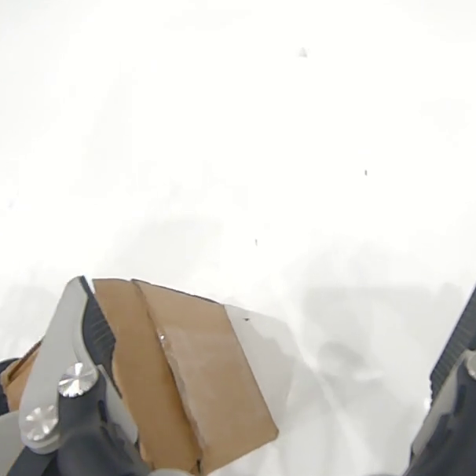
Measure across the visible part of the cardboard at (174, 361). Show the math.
Actual span ≈ 7.9 cm
Edges: (140, 281), (220, 467)
Apparent span = √((220 − 140)² + (467 − 281)²) = 202 px
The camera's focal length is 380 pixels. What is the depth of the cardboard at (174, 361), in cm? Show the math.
Distance = focal length × actual span ÷ apparent span = 380 × 7.9 ÷ 202 = 14.9 cm
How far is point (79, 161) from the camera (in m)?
0.31
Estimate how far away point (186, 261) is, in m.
0.25
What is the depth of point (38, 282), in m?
0.28
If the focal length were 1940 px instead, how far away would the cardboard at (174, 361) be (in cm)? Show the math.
Distance = focal length × actual span ÷ apparent span = 1940 × 7.9 ÷ 202 = 75.9 cm
